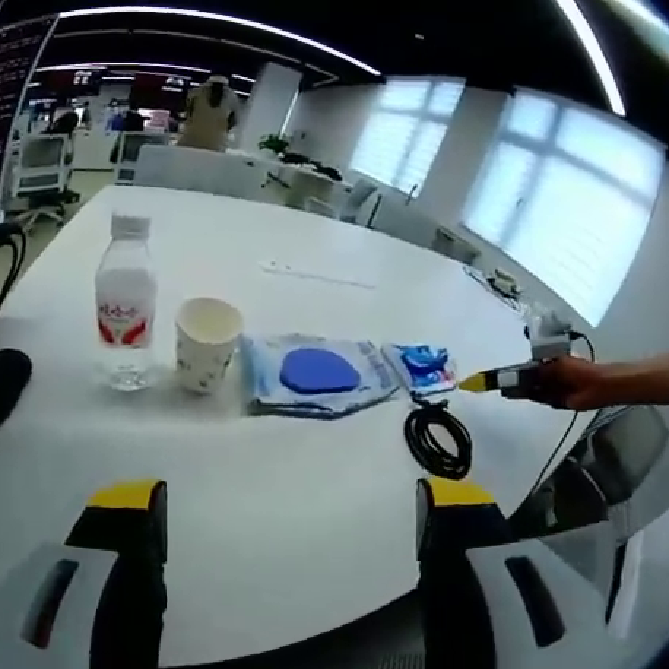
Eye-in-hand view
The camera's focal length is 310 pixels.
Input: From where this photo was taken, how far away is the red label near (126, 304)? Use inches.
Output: It's about 8.5 inches away.
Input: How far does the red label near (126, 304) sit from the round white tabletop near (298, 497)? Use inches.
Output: The distance is about 8.5 inches.
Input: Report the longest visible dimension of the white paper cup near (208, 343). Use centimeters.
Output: I'd guess 9.5 centimeters.
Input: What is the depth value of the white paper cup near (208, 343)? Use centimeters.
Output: 25.6 centimeters or so.
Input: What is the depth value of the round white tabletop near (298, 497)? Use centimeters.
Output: It's roughly 25.1 centimeters from the lens.
